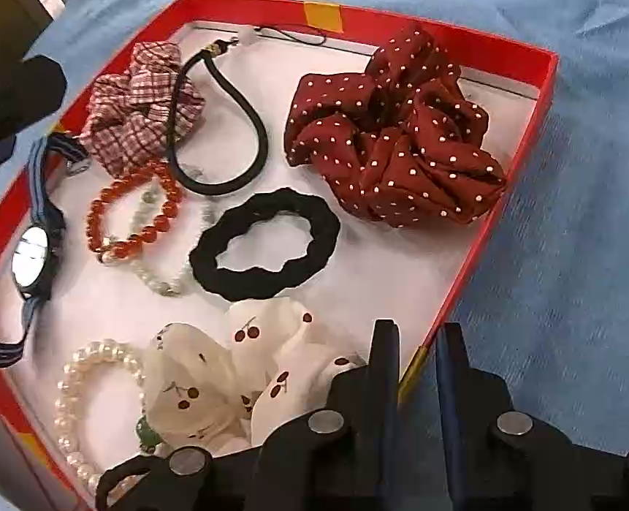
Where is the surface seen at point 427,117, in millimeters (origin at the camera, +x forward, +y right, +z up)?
(139, 36, 45)

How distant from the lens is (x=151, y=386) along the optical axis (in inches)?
5.22

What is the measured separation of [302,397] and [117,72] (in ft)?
0.83

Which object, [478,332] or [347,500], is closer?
[347,500]

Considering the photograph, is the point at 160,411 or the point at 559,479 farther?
the point at 160,411

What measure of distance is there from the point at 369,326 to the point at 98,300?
5.35 inches

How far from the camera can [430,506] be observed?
0.13m

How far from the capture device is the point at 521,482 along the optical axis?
6.4 cm

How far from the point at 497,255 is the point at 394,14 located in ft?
0.39

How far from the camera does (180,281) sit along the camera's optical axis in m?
0.19

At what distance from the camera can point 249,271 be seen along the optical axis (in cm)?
17.0

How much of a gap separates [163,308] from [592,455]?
0.551 feet

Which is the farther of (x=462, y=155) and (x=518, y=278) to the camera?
(x=518, y=278)

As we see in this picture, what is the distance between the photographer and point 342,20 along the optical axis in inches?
8.04

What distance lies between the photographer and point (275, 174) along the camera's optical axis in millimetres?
196

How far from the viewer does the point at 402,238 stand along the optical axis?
0.16 m

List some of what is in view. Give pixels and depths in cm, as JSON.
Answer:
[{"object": "black scrunchie", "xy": [264, 247], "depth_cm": 18.2}, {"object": "dotted red scrunchie", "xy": [399, 145], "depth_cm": 14.1}, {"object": "cherry-print scrunchie", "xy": [245, 371], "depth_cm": 13.2}]

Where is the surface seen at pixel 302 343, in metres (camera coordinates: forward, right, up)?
(0.128, -0.004, -0.025)
